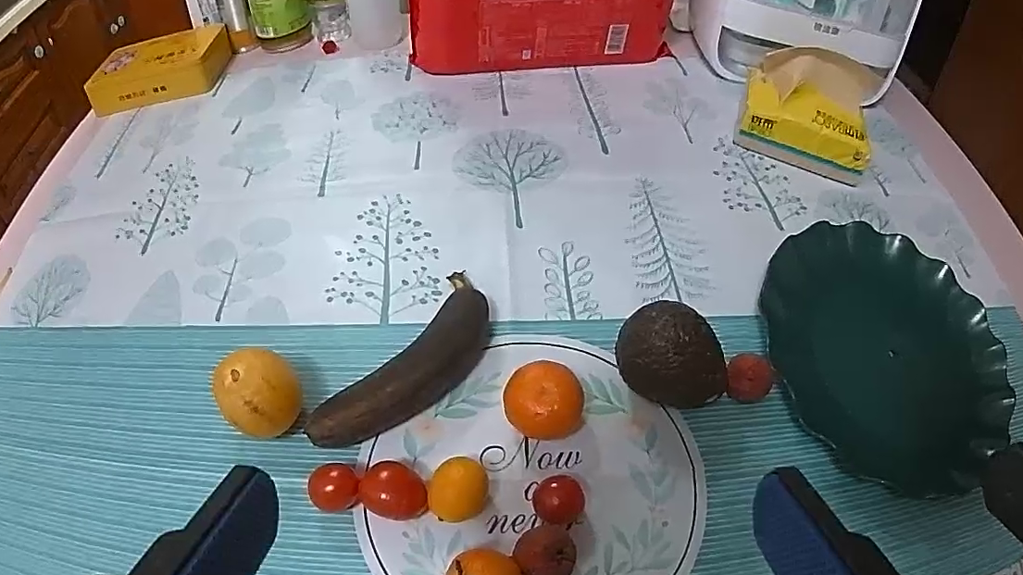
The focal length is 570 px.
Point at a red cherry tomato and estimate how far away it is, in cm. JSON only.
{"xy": [391, 487], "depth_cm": 28.3}
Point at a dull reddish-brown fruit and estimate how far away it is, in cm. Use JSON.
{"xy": [545, 550], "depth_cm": 26.5}
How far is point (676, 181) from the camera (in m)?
0.472
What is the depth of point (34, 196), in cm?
46.6
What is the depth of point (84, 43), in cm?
125.9
